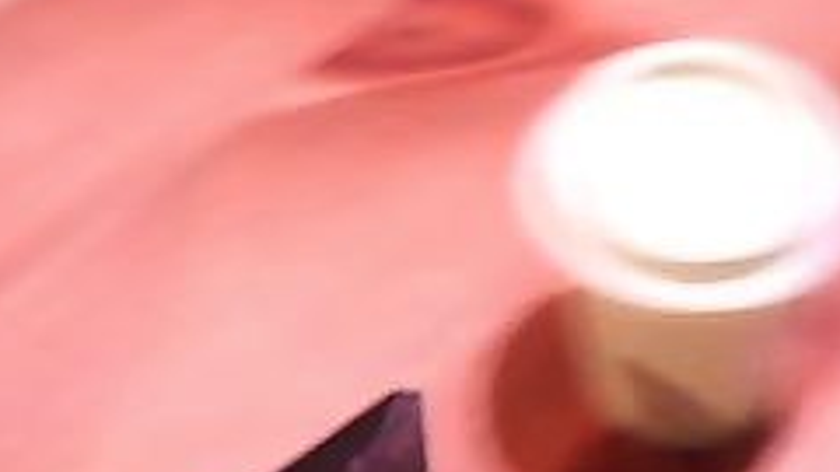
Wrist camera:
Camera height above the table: 169 millimeters.
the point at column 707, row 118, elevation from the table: 41 millimeters.
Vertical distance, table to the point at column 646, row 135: 41 millimeters.
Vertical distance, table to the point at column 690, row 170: 41 millimeters.
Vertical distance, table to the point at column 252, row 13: 0 millimeters.
